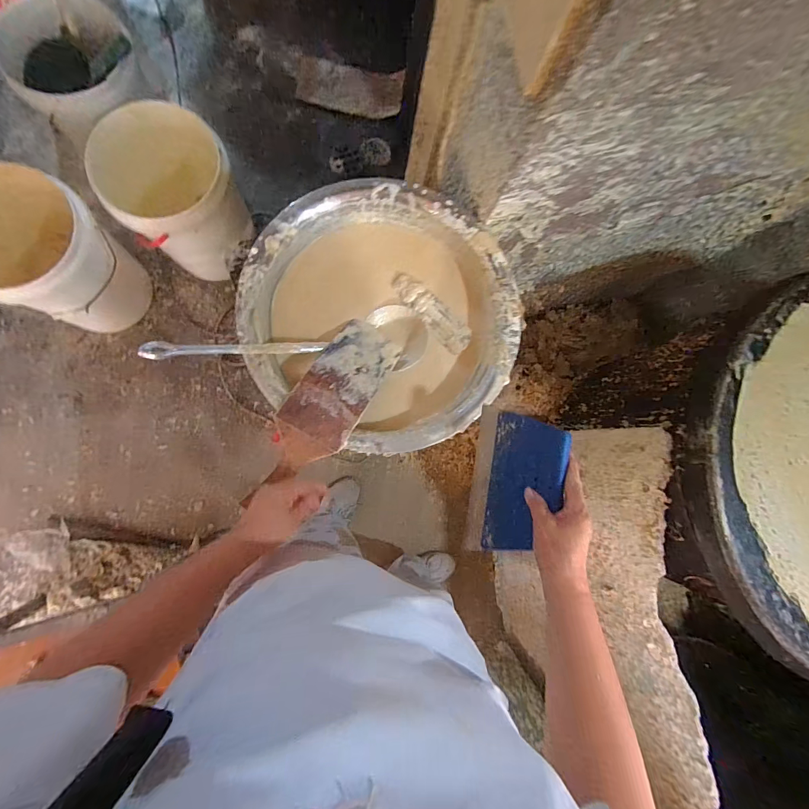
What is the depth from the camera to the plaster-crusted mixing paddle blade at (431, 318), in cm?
65.0
